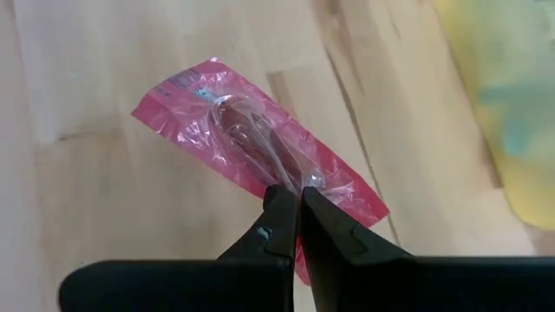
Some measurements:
Relative to the camera, the surface at (21, 226) sits at a depth of 138 millimetres.
The scene depth at the surface at (379, 251) is 61 millimetres.
In camera coordinates, the surface at (70, 68) has a depth of 158 millimetres.
